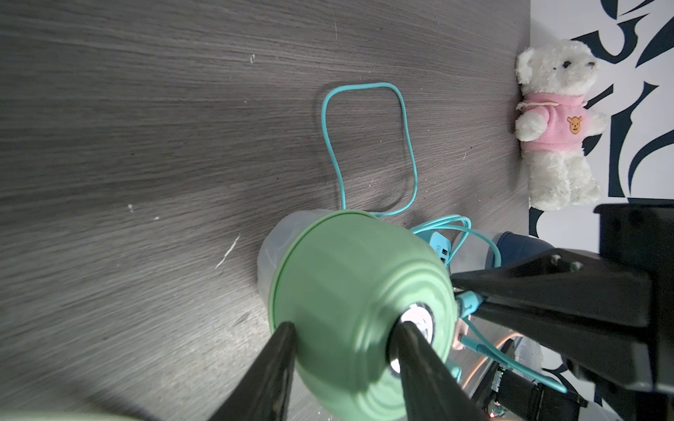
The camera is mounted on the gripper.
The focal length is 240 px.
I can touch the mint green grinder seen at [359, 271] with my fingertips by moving 0.6 centimeters to the right, 2.7 centimeters up and 0.5 centimeters forward.
